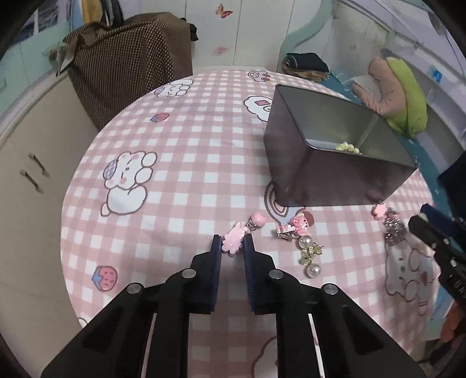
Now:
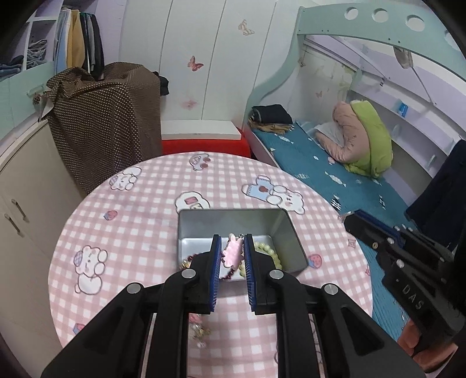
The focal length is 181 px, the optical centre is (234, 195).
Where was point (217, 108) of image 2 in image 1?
[249, 54]
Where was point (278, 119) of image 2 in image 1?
[315, 66]
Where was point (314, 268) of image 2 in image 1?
[398, 185]
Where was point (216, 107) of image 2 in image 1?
[248, 53]
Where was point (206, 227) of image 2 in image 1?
[299, 115]
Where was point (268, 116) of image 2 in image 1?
[304, 62]
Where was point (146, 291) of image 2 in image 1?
on the gripper
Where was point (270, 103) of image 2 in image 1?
[304, 51]
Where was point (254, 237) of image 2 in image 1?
[339, 144]
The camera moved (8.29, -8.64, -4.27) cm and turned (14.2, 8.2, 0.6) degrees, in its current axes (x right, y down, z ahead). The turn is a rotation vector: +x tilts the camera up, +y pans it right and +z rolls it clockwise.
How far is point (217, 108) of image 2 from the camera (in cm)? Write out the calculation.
Same point in image 1: (249, 54)
Lens distortion: too large to triangulate
Depth ≈ 144.7 cm
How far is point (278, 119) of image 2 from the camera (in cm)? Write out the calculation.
Same point in image 1: (315, 66)
Lens distortion: too large to triangulate
Depth ≈ 135.8 cm
